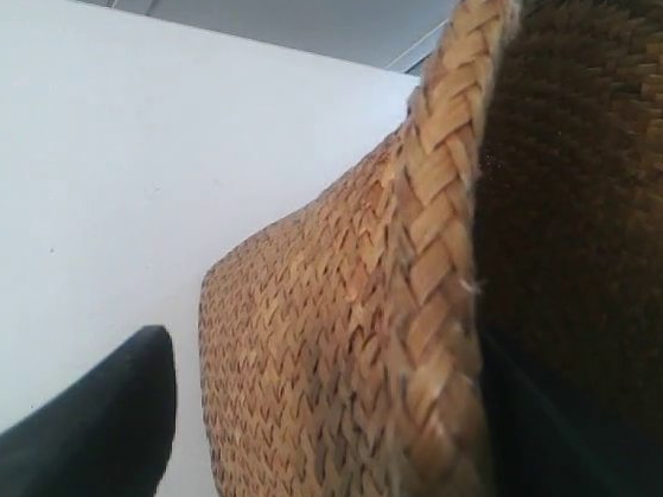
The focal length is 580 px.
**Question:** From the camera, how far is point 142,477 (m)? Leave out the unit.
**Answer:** 0.103

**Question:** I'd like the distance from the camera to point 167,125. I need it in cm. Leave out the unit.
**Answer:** 34.9

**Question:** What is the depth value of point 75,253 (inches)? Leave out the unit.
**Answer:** 11.7

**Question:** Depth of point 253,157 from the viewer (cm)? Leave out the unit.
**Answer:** 37.8

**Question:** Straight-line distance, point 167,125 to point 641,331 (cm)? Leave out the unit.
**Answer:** 27.9

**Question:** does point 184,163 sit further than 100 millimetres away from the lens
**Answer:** yes

